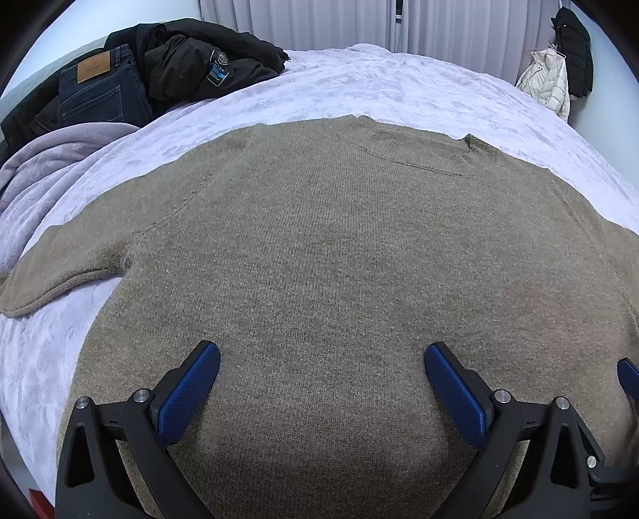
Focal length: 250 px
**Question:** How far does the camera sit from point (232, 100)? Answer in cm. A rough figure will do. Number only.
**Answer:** 36

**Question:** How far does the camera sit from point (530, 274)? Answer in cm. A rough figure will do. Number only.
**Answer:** 11

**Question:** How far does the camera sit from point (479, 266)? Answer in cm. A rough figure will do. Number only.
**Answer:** 12

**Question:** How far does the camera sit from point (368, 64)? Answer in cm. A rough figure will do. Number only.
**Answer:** 52

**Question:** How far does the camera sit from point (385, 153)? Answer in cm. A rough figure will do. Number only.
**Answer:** 19

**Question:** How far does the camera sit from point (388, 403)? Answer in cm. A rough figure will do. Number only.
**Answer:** 9

